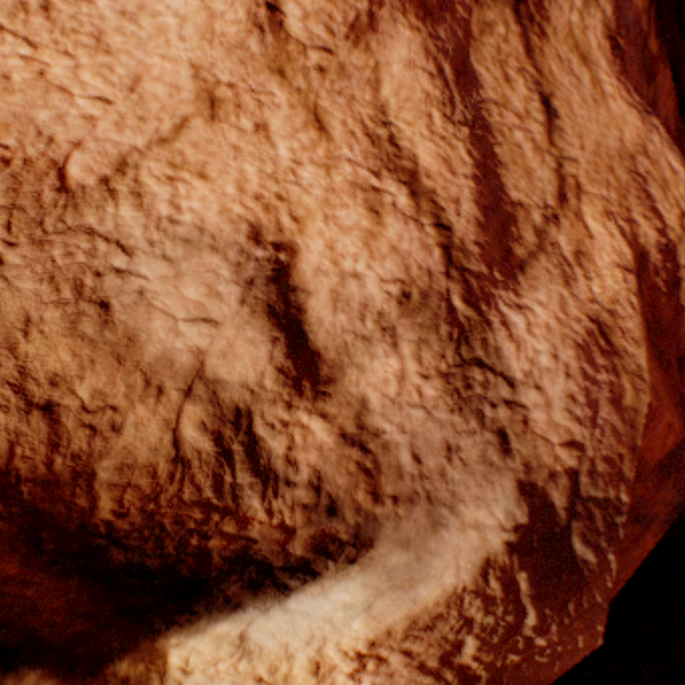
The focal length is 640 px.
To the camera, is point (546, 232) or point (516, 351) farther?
point (546, 232)

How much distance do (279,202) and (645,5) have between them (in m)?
3.12

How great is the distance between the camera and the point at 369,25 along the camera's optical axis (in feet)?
8.36

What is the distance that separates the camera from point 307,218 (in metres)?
2.08

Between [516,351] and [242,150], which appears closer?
[242,150]

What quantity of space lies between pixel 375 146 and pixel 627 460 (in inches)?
56.6

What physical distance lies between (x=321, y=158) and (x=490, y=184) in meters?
0.77

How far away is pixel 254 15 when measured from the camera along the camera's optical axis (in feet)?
7.57

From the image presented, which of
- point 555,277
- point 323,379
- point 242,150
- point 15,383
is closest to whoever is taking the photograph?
point 15,383

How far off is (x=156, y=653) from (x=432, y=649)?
92 centimetres

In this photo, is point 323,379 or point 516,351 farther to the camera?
point 516,351

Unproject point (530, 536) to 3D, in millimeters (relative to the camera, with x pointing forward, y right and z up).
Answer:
(2166, 580, -606)

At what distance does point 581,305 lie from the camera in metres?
2.60

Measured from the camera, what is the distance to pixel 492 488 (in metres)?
2.13

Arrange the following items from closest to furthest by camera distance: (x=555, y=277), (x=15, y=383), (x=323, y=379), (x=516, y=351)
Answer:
(x=15, y=383) → (x=323, y=379) → (x=516, y=351) → (x=555, y=277)

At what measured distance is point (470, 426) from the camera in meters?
2.13

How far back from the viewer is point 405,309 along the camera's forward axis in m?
2.11

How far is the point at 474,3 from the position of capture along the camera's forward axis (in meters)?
3.01

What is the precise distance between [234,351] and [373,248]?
606mm

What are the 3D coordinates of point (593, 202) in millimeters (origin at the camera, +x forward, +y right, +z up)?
(2956, 1079, 625)

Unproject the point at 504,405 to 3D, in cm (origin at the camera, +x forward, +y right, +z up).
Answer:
(221, 52, -20)

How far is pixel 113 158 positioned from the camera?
188 cm

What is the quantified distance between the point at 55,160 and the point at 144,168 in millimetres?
262
